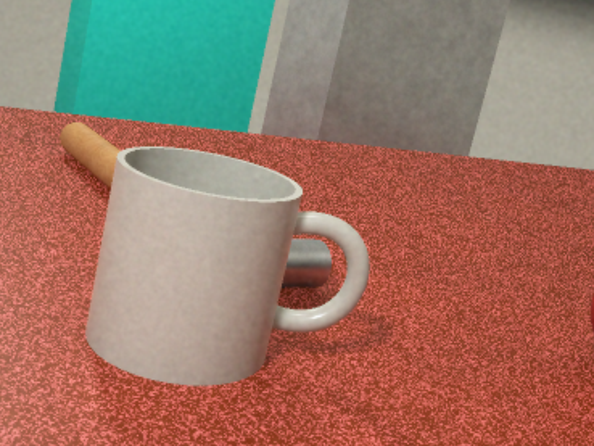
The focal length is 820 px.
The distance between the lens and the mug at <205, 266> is 0.312m.
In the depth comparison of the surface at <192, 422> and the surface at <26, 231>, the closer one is the surface at <192, 422>.
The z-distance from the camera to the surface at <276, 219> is 0.320m.
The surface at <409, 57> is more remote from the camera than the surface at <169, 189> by 1.777m.
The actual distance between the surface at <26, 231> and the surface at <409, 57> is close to 1.742m.
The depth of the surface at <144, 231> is 0.312m.
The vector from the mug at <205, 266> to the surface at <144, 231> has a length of 0.027m.
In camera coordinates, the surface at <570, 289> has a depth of 0.577m.
